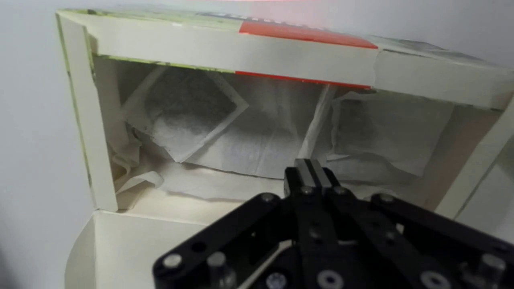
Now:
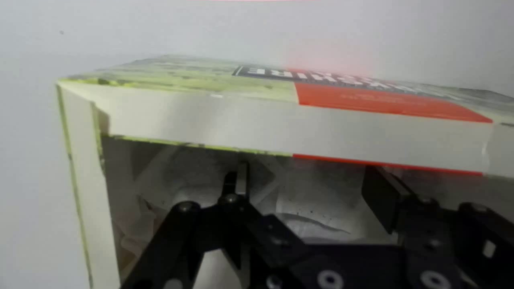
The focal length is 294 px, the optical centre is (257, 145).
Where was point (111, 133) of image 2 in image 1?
[99, 53]
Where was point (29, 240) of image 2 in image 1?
[33, 173]
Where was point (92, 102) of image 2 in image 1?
[84, 26]
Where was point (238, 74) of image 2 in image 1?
[201, 14]
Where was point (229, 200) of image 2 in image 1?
on the gripper
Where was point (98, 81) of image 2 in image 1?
[88, 11]
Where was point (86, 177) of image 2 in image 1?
[82, 89]
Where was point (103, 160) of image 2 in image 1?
[94, 74]
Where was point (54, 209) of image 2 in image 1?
[55, 145]
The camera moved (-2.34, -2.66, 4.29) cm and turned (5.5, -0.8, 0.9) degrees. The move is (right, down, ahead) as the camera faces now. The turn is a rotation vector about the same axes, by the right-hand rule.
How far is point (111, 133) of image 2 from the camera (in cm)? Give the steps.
Match in image 1: (99, 53)
Lens distortion: small
With the camera's turn undone = (99, 53) rotated by (-5.5, 0.8, -0.9) degrees = (107, 86)
Parallax in y = 86 - 133 = -47 px
Pixels from centre = 86 - 145 = -59 px
Depth = (focal length * move down - pixels from centre * move ahead) / parallax = (294 * (-2.66) - (-59) * 4.29) / (-47) = (-782.04 - (-253.11)) / (-47) = -528.93 / (-47) = 11.3 cm
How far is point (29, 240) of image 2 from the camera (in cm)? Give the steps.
Match in image 1: (33, 173)
Lens distortion: small
With the camera's turn undone = (33, 173) rotated by (-5.5, 0.8, -0.9) degrees = (37, 205)
Parallax in y = 205 - 240 = -35 px
Pixels from centre = 205 - 145 = 60 px
Depth = (focal length * move down - pixels from centre * move ahead) / parallax = (294 * (-2.66) - 60 * 4.29) / (-35) = (-782.04 - 257.4) / (-35) = -1039.44 / (-35) = 29.7 cm
